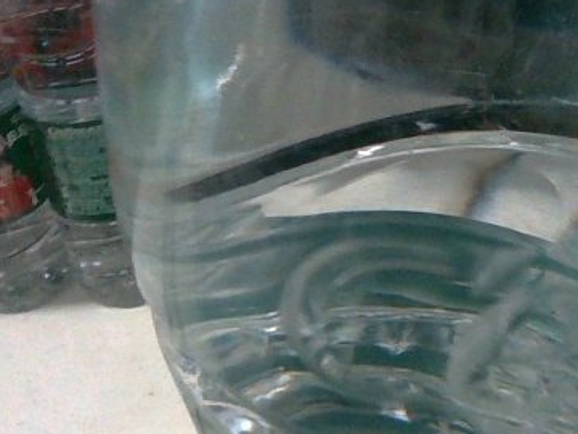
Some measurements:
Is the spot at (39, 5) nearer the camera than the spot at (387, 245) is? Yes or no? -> No
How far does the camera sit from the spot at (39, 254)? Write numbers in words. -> Thirty-six centimetres
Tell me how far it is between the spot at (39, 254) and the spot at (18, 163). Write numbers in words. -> Six centimetres
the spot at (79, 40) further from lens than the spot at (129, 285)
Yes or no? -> No
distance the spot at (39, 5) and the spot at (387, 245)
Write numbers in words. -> Twenty-four centimetres
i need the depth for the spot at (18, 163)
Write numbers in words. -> Thirty-three centimetres
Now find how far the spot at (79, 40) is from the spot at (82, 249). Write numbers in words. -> Eleven centimetres
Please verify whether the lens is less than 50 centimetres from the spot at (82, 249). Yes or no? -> Yes
